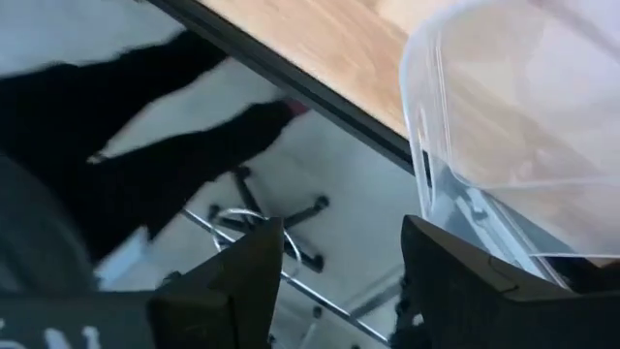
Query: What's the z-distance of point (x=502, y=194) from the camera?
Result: The depth is 8.9 in.
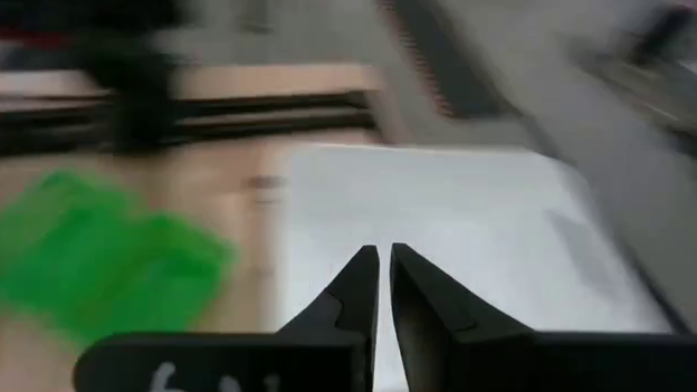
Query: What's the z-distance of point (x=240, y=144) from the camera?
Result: The depth is 19.1 in.
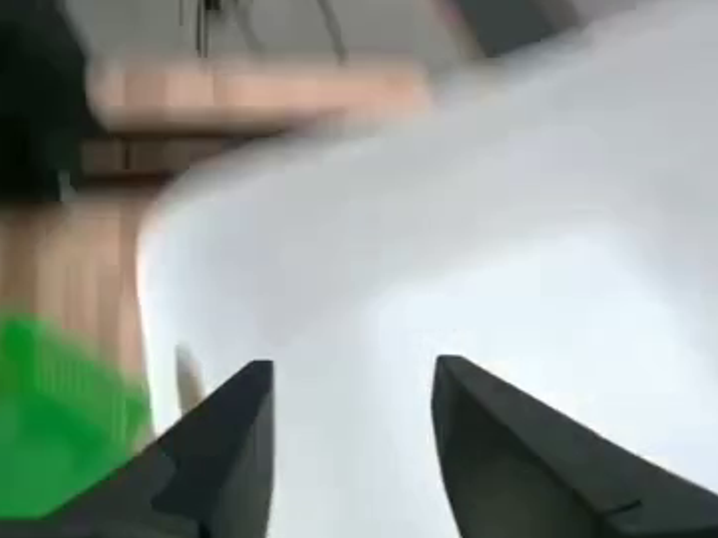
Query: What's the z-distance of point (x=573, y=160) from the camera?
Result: The depth is 10.5 in.
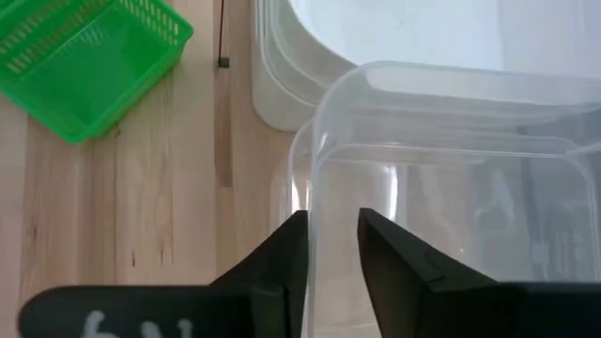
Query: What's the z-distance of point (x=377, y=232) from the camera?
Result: The depth is 3.3 in.
